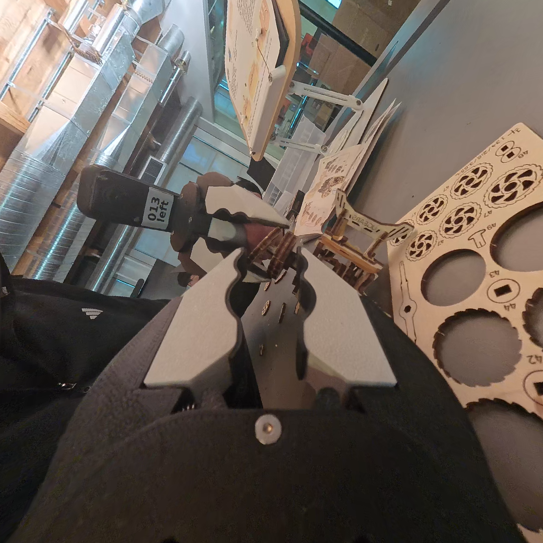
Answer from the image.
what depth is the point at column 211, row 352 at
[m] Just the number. 0.070
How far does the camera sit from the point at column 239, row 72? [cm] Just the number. 50.2
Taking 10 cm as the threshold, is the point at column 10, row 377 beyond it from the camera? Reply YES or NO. YES
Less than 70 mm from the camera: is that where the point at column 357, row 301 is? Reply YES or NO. NO
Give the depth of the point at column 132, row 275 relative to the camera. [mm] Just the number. 4822
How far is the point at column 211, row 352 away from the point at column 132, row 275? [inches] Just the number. 219.5
